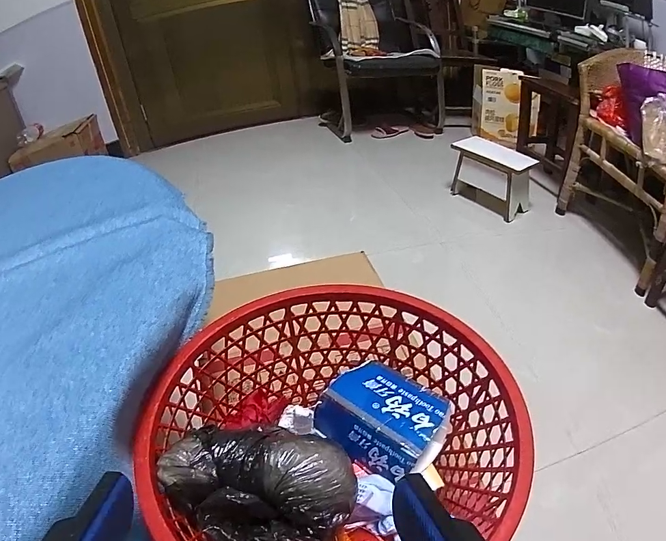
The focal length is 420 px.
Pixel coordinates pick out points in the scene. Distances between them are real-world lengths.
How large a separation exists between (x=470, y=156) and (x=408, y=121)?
3.347 feet

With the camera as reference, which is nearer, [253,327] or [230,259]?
[253,327]

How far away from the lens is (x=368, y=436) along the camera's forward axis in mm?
283

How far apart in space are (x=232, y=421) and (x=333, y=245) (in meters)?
1.113

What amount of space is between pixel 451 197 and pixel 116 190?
4.710ft

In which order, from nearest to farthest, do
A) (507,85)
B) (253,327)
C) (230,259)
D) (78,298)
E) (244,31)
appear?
1. (78,298)
2. (253,327)
3. (230,259)
4. (507,85)
5. (244,31)

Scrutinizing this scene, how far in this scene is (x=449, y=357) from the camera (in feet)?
1.011

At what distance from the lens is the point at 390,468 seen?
27.3 centimetres

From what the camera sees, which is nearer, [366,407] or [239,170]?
[366,407]

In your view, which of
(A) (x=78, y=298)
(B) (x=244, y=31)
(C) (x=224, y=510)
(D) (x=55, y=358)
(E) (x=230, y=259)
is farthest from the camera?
(B) (x=244, y=31)

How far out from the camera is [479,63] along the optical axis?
2144 mm

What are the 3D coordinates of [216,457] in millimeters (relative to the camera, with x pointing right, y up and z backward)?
(-62, -101, -206)

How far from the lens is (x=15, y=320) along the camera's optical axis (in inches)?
9.57

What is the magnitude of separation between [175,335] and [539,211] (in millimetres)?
1651

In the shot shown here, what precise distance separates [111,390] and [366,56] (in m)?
2.301

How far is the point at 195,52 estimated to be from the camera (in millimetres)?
2212

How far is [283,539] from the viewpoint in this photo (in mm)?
183

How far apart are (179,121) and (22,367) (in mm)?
2564

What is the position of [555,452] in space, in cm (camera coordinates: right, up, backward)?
(50.7, -35.8, -76.5)

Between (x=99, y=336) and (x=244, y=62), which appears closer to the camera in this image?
(x=99, y=336)

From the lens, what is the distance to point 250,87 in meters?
2.444

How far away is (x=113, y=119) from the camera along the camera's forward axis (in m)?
2.231

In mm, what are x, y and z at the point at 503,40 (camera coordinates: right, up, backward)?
(1080, 1448, -2153)
